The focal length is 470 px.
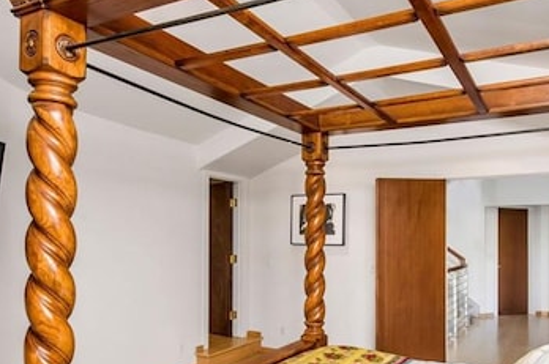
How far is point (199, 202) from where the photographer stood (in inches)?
194

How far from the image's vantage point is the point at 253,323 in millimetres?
5473

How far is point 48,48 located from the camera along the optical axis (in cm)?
141

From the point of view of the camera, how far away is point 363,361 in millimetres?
2266

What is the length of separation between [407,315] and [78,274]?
10.1 feet

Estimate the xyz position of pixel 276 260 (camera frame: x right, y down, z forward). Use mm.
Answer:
(39, 926, 5425)

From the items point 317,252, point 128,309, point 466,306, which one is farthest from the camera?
point 466,306

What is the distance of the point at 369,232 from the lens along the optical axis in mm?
4990

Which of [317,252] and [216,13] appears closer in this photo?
[216,13]

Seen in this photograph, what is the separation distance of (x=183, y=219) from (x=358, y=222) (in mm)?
1832

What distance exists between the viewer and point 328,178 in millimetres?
5243

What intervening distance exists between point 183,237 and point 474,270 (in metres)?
5.13

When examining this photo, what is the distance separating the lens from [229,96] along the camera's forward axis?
223 cm

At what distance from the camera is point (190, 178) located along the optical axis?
4.86 meters

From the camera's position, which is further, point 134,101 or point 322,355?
point 134,101

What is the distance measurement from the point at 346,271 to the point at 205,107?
7.44 feet

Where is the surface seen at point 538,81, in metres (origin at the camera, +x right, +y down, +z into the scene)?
(1.22, -0.46, 2.15)

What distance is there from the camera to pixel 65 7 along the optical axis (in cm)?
140

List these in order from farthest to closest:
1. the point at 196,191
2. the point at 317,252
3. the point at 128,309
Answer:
the point at 196,191
the point at 128,309
the point at 317,252

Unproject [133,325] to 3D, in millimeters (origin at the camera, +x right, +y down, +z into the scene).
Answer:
(-1207, 1249, 4074)

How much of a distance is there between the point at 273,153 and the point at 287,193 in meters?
0.57

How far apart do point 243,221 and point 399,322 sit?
2.14 meters

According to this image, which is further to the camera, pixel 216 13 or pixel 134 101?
pixel 134 101
